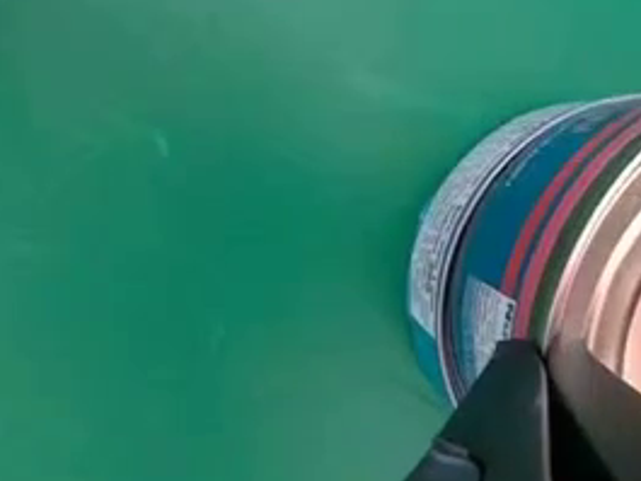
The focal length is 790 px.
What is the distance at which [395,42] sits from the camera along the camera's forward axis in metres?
0.175

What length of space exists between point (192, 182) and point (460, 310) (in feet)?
0.218

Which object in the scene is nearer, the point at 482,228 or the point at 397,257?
the point at 482,228

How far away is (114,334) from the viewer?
0.177 meters

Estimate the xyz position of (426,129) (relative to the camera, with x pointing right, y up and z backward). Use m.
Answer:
(0.024, 0.025, -0.178)

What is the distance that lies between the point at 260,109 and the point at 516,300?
0.080m

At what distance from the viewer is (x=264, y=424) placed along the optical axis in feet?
0.602

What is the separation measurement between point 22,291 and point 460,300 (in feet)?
0.300

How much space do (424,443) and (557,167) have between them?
0.287 feet

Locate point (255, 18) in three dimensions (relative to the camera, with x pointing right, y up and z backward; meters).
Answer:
(-0.013, 0.047, -0.172)

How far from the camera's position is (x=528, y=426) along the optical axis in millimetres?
77

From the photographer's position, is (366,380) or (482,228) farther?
(366,380)

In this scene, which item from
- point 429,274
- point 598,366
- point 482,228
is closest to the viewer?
point 598,366

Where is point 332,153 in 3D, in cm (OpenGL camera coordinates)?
(0.3, 1.9, -17.7)

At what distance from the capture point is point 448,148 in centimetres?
17.9

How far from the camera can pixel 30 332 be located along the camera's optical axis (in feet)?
0.575

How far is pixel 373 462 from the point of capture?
187 mm

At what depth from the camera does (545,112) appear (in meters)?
0.166

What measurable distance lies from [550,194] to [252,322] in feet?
0.265

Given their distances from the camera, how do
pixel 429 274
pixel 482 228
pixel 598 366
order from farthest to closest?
1. pixel 429 274
2. pixel 482 228
3. pixel 598 366

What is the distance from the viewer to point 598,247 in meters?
0.110

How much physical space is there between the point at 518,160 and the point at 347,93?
0.047 m

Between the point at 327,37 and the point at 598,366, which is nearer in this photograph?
the point at 598,366
